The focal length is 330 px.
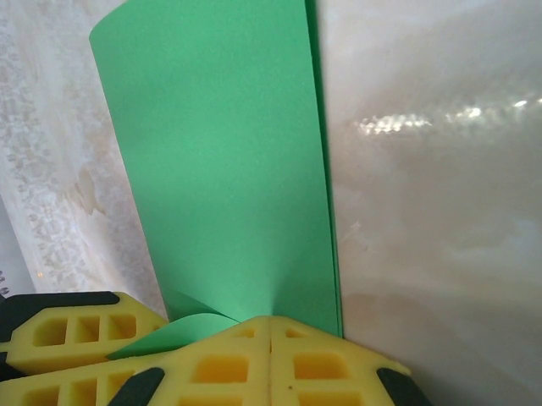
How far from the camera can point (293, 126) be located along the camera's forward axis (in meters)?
0.07

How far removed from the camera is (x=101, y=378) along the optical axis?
0.341 feet

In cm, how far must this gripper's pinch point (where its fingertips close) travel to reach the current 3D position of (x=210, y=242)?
3.3

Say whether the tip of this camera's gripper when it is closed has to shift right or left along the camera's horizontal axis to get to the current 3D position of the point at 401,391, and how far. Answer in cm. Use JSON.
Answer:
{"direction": "right", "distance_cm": 2.2}

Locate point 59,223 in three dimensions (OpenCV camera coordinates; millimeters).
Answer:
(-170, 14, 265)

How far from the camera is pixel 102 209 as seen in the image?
0.577 ft

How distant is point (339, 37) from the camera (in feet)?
0.19

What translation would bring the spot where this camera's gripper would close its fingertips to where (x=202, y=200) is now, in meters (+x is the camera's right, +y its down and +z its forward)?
(-0.021, -0.037, 0.007)

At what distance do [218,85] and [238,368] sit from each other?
65mm

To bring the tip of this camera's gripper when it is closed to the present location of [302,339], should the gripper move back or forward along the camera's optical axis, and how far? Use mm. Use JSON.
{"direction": "back", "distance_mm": 18}

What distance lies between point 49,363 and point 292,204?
0.10m

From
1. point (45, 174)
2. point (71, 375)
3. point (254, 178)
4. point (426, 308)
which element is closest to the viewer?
point (426, 308)

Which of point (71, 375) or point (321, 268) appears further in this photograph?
point (71, 375)

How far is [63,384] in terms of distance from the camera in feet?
0.33

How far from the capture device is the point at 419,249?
0.190 feet

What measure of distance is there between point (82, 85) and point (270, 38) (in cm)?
11.7

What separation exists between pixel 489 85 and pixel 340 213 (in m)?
0.03

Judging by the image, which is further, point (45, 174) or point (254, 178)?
point (45, 174)

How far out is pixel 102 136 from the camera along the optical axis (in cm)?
14.6

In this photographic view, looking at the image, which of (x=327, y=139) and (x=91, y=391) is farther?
(x=91, y=391)

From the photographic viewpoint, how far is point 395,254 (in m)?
0.06

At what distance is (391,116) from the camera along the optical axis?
5.5 centimetres

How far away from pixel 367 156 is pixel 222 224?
0.165ft

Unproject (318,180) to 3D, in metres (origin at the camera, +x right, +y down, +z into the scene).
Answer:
(0.010, -0.005, 0.068)

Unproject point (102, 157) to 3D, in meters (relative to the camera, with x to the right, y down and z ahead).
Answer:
(-0.078, -0.023, 0.153)

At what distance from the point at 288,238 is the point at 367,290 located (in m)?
0.02

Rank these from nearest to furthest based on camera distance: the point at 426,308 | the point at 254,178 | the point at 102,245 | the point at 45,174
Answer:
the point at 426,308 → the point at 254,178 → the point at 102,245 → the point at 45,174
